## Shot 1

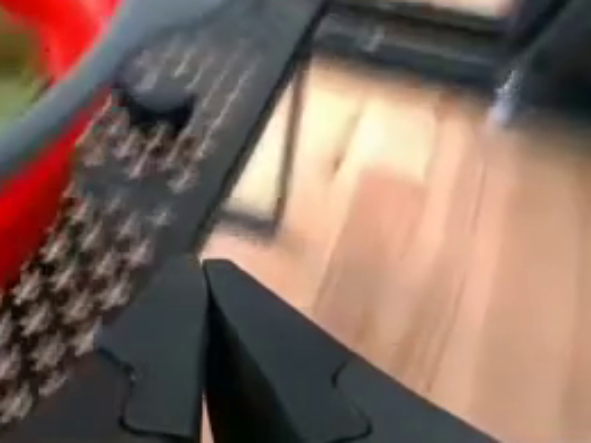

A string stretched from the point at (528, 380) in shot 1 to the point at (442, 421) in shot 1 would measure thirty-one centimetres.
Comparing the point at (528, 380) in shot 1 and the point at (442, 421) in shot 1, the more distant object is the point at (528, 380) in shot 1.
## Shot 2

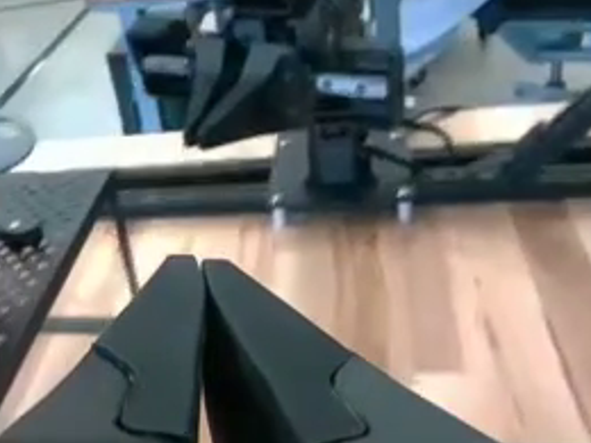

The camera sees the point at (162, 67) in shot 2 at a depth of forty-nine centimetres.
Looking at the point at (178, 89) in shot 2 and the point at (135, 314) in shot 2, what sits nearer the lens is the point at (135, 314) in shot 2.
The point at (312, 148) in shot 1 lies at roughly forty-five centimetres from the camera.
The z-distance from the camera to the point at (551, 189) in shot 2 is sixty-seven centimetres.
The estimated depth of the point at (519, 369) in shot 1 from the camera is thirty-seven centimetres.
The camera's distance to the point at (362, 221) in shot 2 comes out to sixty-seven centimetres.
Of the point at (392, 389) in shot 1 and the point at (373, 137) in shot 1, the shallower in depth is the point at (392, 389) in shot 1.
